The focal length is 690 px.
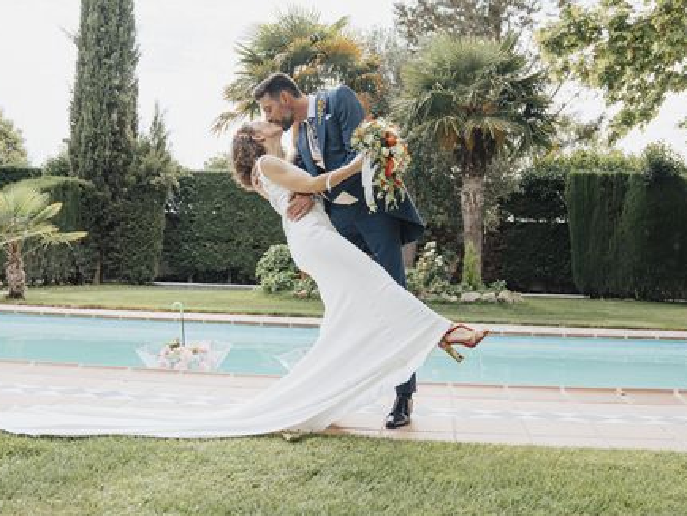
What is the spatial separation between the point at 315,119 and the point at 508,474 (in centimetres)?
212

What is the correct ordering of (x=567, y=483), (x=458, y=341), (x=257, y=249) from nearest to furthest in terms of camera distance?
1. (x=567, y=483)
2. (x=458, y=341)
3. (x=257, y=249)

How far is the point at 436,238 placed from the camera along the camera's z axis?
16.4m

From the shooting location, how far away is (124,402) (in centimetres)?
445

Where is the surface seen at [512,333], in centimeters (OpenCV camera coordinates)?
(220, 98, 908)

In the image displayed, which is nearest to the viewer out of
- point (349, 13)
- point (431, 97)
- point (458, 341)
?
point (458, 341)

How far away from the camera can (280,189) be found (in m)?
3.83

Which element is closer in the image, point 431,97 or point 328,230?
point 328,230

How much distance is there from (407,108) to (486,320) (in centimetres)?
449

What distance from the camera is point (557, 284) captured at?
16887 millimetres

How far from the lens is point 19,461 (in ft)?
10.0

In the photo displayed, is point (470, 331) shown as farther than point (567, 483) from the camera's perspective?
Yes

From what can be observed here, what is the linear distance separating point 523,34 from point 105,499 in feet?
76.3

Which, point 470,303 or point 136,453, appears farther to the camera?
point 470,303

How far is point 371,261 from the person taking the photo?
3.67 m

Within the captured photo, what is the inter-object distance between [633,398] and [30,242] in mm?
13200

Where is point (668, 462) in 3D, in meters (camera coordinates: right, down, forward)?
(1.52, 0.96, 3.26)

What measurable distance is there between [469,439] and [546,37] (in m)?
6.26

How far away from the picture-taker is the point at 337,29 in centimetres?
1457

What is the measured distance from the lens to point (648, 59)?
25.7 ft

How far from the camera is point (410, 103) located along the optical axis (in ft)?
41.1

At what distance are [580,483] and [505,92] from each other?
1051 centimetres

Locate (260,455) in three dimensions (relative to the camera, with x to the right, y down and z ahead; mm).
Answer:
(-384, 909, 3190)
